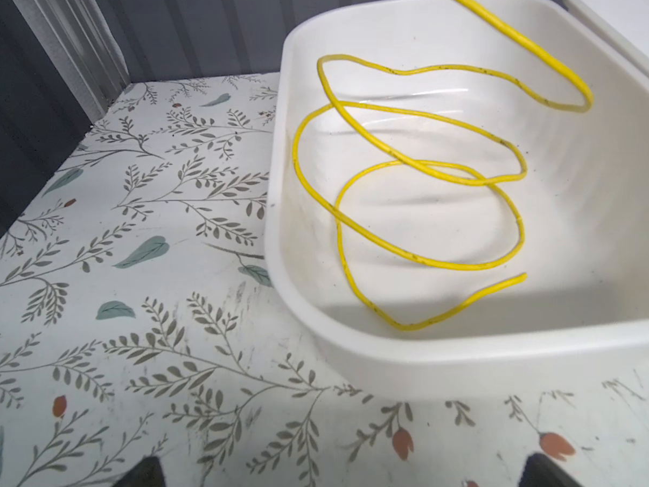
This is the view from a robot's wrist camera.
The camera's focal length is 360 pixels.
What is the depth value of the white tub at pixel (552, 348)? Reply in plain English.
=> The depth is 87 mm.
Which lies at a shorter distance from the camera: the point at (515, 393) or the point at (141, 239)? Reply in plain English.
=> The point at (515, 393), I think.
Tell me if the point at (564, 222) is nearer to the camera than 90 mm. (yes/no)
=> no
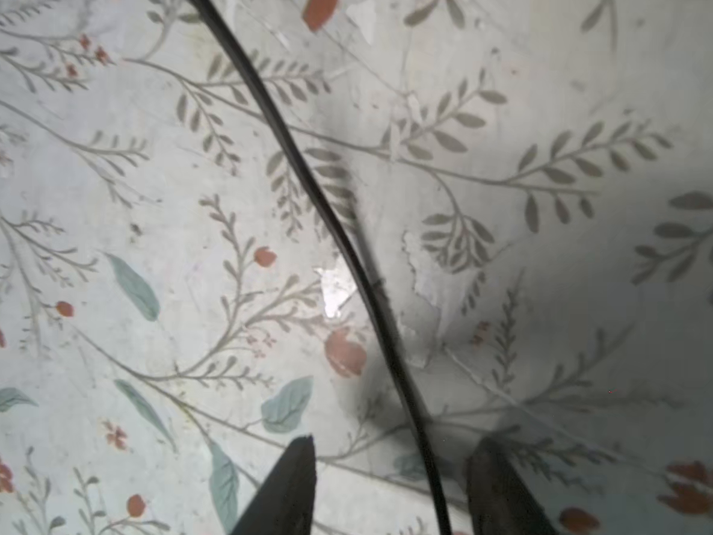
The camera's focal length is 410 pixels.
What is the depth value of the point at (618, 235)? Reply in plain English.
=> The depth is 77 mm.
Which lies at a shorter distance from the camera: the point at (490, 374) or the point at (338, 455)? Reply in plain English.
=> The point at (490, 374), I think.
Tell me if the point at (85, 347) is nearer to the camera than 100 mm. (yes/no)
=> no
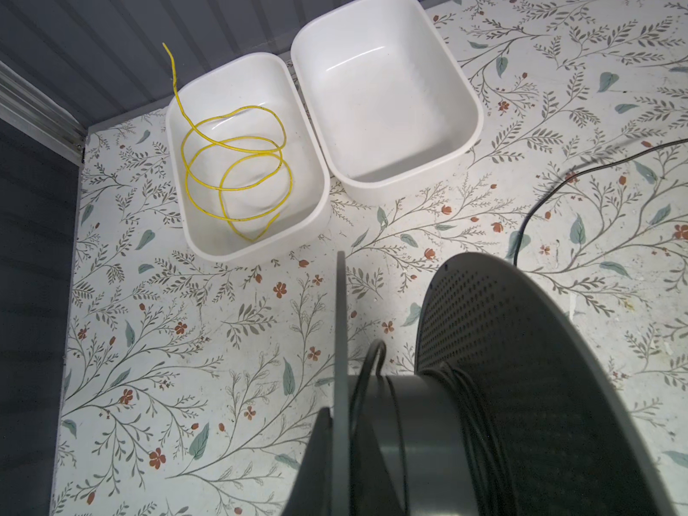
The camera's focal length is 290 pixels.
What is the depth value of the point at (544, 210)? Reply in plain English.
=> The depth is 315 mm.
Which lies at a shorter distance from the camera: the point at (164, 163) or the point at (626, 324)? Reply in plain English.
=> The point at (626, 324), I think.
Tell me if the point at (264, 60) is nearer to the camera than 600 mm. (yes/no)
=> yes
